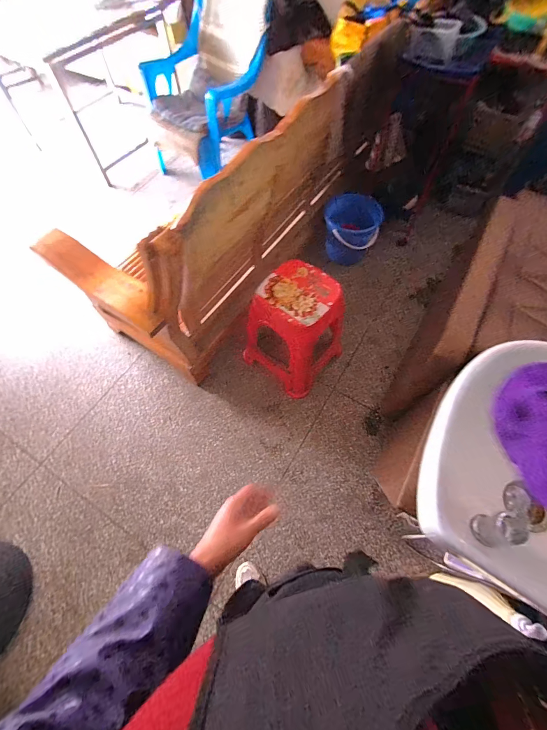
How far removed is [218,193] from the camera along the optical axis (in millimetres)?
802

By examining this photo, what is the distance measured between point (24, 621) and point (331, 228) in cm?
204.9

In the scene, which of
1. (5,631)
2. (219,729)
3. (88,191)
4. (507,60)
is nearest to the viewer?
(219,729)

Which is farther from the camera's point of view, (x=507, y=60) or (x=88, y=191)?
(x=88, y=191)

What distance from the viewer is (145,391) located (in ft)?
4.824

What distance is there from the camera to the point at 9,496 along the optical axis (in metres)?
1.270

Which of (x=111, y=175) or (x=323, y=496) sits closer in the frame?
(x=323, y=496)

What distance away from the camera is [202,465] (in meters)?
1.324

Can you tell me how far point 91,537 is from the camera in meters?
1.204

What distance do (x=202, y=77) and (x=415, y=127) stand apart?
1.393m

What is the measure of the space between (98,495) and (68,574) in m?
0.268

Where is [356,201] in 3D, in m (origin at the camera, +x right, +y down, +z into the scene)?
(0.410, -0.807, 1.574)

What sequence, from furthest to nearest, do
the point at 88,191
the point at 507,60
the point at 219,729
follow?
the point at 88,191 > the point at 507,60 > the point at 219,729

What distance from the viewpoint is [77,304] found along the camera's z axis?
5.988 ft

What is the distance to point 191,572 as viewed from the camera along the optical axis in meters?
0.356

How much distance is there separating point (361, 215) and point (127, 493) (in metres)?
1.649

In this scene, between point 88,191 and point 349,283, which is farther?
point 88,191

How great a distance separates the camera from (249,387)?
1.475 metres

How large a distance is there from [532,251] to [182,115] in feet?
6.484

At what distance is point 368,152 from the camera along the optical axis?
161.4cm

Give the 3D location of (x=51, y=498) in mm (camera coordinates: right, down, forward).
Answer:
(-873, 523, 1257)

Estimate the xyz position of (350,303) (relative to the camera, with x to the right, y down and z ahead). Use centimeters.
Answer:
(41.4, -33.1, 172.5)

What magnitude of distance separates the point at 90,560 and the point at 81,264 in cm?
107.7
